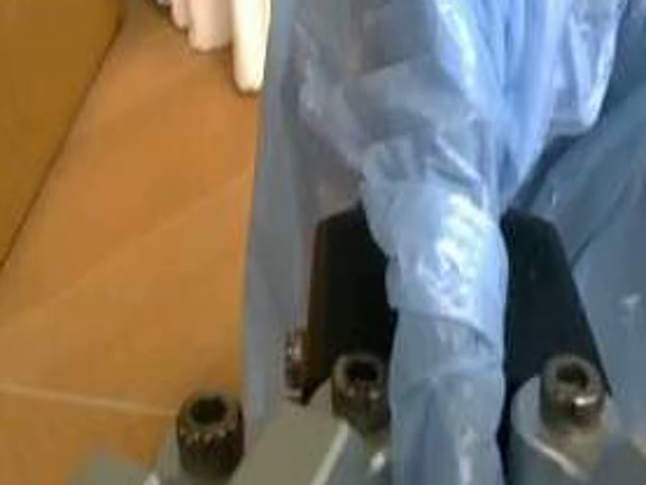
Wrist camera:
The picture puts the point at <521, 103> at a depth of 11.1 centimeters.
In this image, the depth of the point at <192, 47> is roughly 80.9 centimeters.
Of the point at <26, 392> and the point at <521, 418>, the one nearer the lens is the point at <521, 418>.
